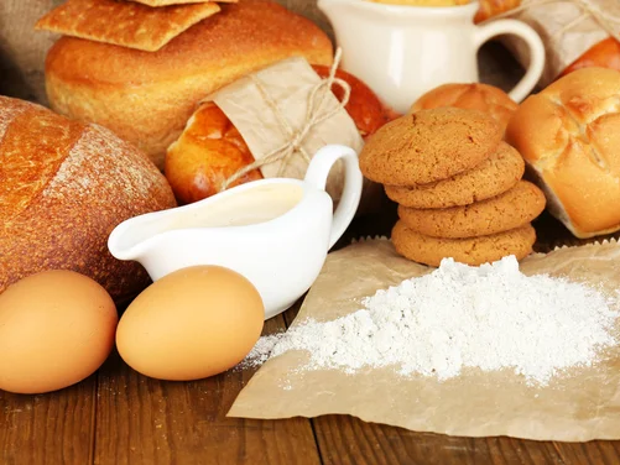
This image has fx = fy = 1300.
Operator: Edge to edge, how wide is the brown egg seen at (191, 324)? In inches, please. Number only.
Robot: 1.7
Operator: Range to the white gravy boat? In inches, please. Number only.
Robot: 21.5
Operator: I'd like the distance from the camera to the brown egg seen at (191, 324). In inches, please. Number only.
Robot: 19.6
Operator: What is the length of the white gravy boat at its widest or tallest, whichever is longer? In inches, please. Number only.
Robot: 4.2
